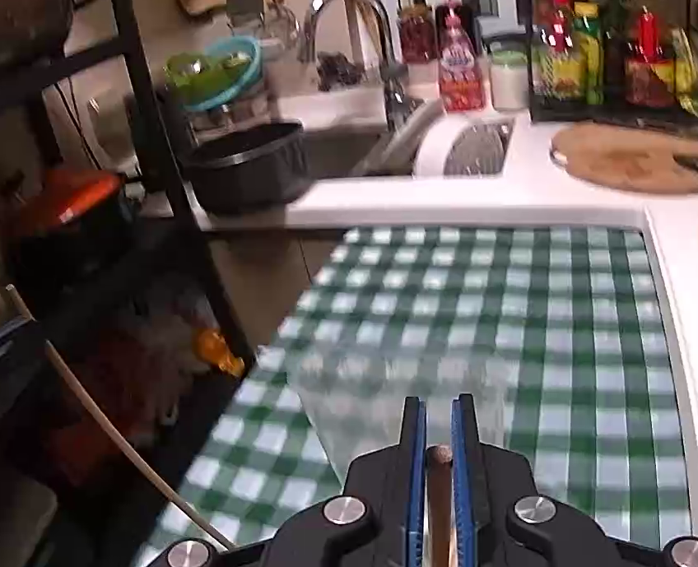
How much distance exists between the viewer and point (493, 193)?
77.3 cm

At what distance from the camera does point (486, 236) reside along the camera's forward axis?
760mm

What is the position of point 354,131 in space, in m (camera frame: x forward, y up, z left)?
(1.261, 0.389, -0.006)

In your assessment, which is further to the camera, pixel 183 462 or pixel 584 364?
pixel 183 462

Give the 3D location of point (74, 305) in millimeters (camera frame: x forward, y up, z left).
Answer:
(778, -35, 476)

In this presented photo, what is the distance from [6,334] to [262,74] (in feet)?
4.045

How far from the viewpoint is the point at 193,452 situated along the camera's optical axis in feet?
3.171

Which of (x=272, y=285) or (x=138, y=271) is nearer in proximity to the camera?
(x=138, y=271)

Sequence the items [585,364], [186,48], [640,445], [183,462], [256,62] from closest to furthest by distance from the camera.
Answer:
[640,445] < [585,364] < [183,462] < [256,62] < [186,48]

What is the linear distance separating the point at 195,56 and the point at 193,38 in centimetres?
15.7

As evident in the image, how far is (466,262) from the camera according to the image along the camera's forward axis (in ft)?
2.344

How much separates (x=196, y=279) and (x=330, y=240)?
320 mm

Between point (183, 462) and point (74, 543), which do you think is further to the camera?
point (183, 462)

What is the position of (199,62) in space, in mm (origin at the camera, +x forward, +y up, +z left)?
(1260, 600, 430)

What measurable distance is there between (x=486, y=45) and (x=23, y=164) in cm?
114.1

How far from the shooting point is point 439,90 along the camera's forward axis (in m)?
1.172

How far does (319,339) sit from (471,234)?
30.3 cm

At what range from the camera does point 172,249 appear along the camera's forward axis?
94.7 cm

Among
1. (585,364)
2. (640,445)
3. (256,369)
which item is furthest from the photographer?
(256,369)

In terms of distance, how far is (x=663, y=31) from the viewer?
0.819 m

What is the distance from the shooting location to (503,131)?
100.8cm

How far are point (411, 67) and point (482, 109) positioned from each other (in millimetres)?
213

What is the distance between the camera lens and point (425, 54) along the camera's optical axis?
1191mm
